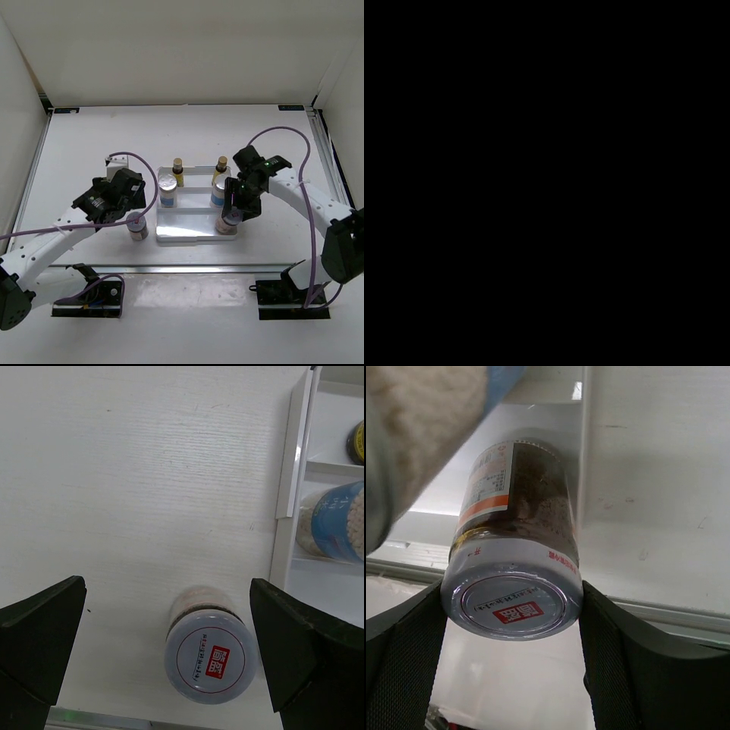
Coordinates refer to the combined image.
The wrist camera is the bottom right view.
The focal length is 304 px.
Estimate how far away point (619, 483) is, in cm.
19.7
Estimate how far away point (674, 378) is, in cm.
14.9
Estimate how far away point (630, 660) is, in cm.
7.3
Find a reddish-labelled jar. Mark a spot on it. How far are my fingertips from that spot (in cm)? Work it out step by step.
Where the fingertips would meet: at (514, 586), depth ≈ 14.9 cm
Reddish-labelled jar: at (515, 509), depth ≈ 13.0 cm
Ahead = object depth − fingertip depth = 13.0 − 14.9 = -1.9 cm
Right of the fingertips ≈ 0.1 cm
Down from the fingertips ≈ -3.5 cm
Distance = √(ahead² + right² + down²) = √((-1.9)² + 0.1² + (-3.5)²) = 4.0 cm
